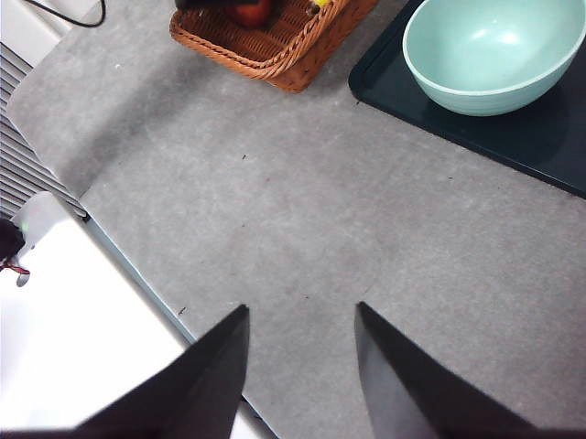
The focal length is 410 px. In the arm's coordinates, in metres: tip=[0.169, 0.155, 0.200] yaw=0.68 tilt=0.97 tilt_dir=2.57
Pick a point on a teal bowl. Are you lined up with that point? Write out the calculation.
Teal bowl: at (482, 57)
Where the gripper would land if it went straight down: (415, 396)
Gap right in the image ≈ 0.092 m
Gap up in the image ≈ 0.256 m
Image right, in the arm's axes = (cos(yaw), sin(yaw)) = (cos(0.68), sin(0.68)) = (0.778, 0.629)
Image up, in the arm's axes = (-sin(yaw), cos(yaw)) = (-0.629, 0.778)
Move = gap right × image right + gap up × image up = 0.092 × (0.778, 0.629) + 0.256 × (-0.629, 0.778) = (-0.089, 0.257) m
Target = tip + move = (0.169, 0.155) + (-0.089, 0.257) = (0.080, 0.412) m
Distance to move = √((-0.089)² + 0.257²) = 0.272 m
Lined up (within 0.02 m)? 0.272 ≥ 0.02, so no
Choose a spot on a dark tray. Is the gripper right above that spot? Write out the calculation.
Dark tray: at (537, 139)
Where the gripper would land if it went straight down: (415, 396)
Gap right in the image ≈ 0.112 m
Gap up in the image ≈ 0.168 m
Image right, in the arm's axes = (cos(yaw), sin(yaw)) = (cos(0.68), sin(0.68)) = (0.778, 0.629)
Image up, in the arm's axes = (-sin(yaw), cos(yaw)) = (-0.629, 0.778)
Move = gap right × image right + gap up × image up = 0.112 × (0.778, 0.629) + 0.168 × (-0.629, 0.778) = (-0.019, 0.201) m
Target = tip + move = (0.169, 0.155) + (-0.019, 0.201) = (0.150, 0.356) m
Distance to move = √((-0.019)² + 0.201²) = 0.202 m
Lined up (within 0.02 m)? 0.202 ≥ 0.02, so no
